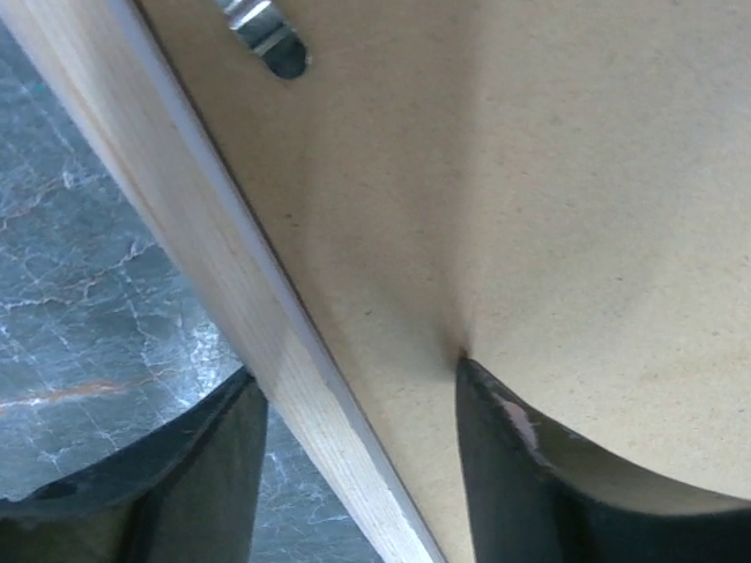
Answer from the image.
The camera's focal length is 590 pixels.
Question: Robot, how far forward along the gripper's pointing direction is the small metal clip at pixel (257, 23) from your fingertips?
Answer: About 0.8 in

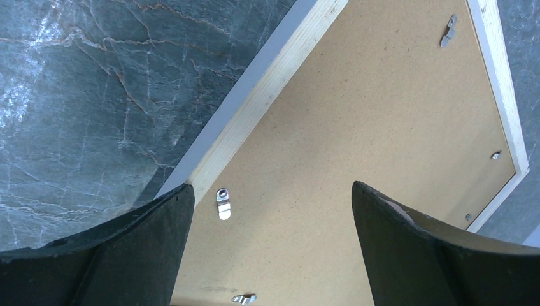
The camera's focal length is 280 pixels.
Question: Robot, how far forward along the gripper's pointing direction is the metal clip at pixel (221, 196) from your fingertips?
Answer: About 0.5 in

